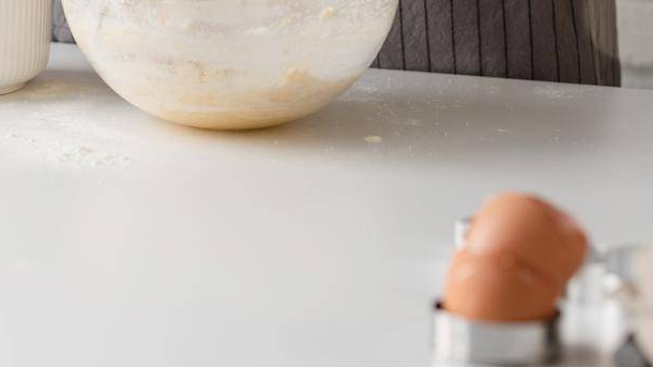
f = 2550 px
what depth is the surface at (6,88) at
Judging by eye, the surface at (6,88) is 5.8 feet from the camera.
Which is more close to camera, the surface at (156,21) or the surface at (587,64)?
Of the surface at (156,21) and the surface at (587,64), the shallower in depth is the surface at (156,21).
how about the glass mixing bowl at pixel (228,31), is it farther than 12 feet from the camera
no
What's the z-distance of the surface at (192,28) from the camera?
The picture puts the surface at (192,28) at a depth of 5.3 feet.
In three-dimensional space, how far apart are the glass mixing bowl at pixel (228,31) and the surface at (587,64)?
The estimated distance from the surface at (587,64) to the glass mixing bowl at pixel (228,31) is 1.7 feet.
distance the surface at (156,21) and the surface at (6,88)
The actual distance between the surface at (156,21) and the surface at (6,88) is close to 0.6 feet.
